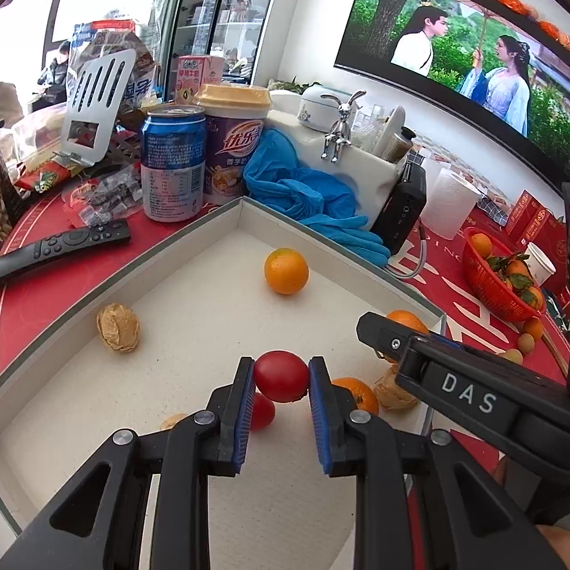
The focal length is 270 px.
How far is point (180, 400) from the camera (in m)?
0.142
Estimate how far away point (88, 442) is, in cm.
10.8
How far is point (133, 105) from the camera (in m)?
0.280
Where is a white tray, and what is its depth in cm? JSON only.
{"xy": [197, 292], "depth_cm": 19.7}
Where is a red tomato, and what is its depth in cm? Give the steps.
Position in the image: (281, 373)
Edges: (281, 350), (281, 402)
Apparent size = 402 - 350 = 52 px
Actual size ~ 2.2 cm
Depth = focal length * actual size / apparent size = 270 * 2.2 / 52 = 11.4 cm
